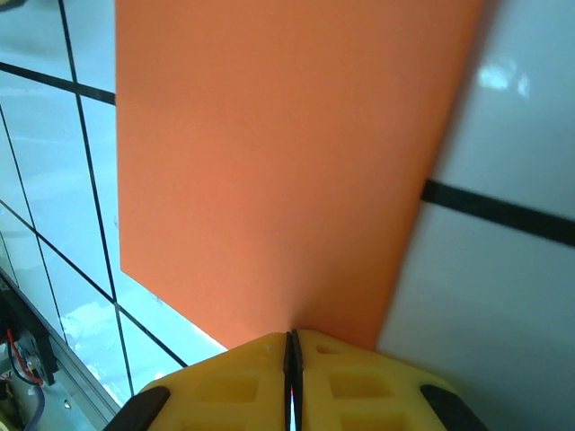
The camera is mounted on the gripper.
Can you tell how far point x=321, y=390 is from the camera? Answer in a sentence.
From the lens, point x=321, y=390 is about 0.062 meters away.
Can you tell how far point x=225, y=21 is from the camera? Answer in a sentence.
From the lens, point x=225, y=21 is about 0.075 meters away.
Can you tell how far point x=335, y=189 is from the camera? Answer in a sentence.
From the lens, point x=335, y=189 is about 0.070 meters away.
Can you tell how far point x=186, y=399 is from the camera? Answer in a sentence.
From the lens, point x=186, y=399 is about 0.060 meters away.
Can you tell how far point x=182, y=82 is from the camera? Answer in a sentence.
From the lens, point x=182, y=82 is about 0.090 meters away.
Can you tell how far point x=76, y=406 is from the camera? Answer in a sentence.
From the lens, point x=76, y=406 is about 0.322 meters away.
